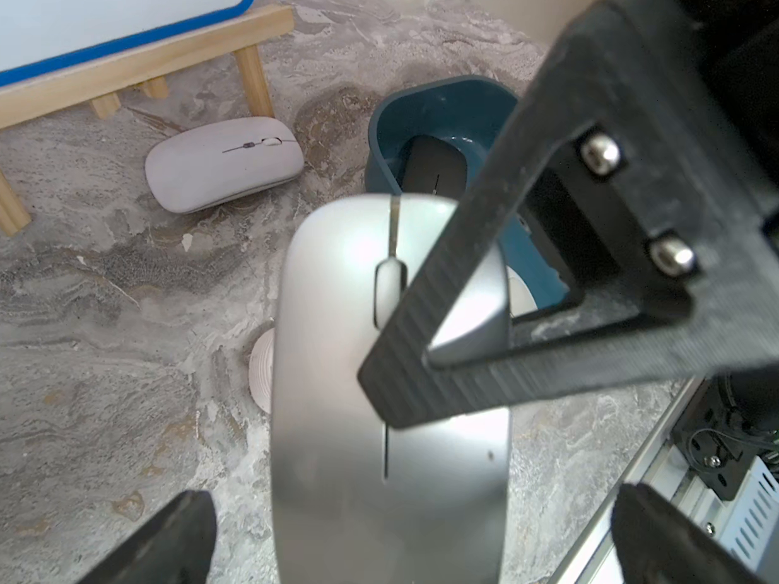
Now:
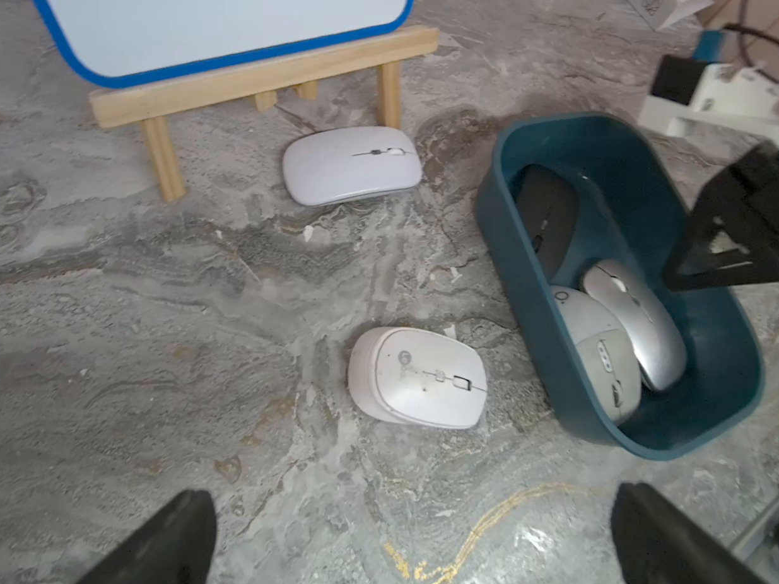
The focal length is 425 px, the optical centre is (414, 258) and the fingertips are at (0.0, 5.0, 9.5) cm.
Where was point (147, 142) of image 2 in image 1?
out of view
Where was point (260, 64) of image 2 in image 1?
[84, 67]
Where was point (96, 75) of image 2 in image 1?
out of view
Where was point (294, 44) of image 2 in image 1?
[121, 41]
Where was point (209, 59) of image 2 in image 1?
[16, 68]
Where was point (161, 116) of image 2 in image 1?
out of view
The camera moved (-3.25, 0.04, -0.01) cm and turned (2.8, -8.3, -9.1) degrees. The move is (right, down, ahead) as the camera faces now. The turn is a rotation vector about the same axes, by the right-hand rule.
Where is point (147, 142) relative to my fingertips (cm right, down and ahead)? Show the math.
Match in image 1: out of view, so can't triangulate
Estimated depth ≈ 26.6 cm
Right of the camera ≈ -16.7 cm
Down from the camera ≈ -6.8 cm
From the fingertips = (right, down, depth) - fingertips = (-16.7, -6.8, 26.6) - (0.0, 5.0, 9.5) = (-16.7, -11.8, 17.1) cm
Would the fingertips close on that exact spot? no
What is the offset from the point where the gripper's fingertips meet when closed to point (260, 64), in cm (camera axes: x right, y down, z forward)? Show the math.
Match in image 1: (84, 67)
Lens distortion: small
Without the rotation = (84, 67) rotated by (-2.8, 8.3, 9.1) degrees = (207, 67)
Shift in x = 207 - 260 = -53 px
Pixels from centre = 207 - 414 = -207 px
Depth = (focal length × move right - pixels from centre × move ahead) / shift = (425 × (-3.25) - (-207) × (-0.01)) / (-53) = (-1381.25 - 2.07) / (-53) = -1383.32 / (-53) = 26.1 cm
Right of the camera ≈ -9.4 cm
Down from the camera ≈ -11.1 cm
From the fingertips = (right, down, depth) - fingertips = (-9.4, -11.1, 26.1) - (0.0, 5.0, 9.5) = (-9.4, -16.1, 16.6) cm
Would the fingertips close on that exact spot? no
